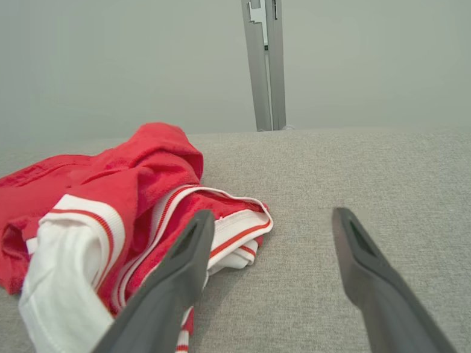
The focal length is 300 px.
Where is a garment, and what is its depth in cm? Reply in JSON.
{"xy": [105, 207], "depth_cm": 15.5}
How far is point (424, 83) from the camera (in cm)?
63.6
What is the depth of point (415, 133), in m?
0.381
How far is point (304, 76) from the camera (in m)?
0.658
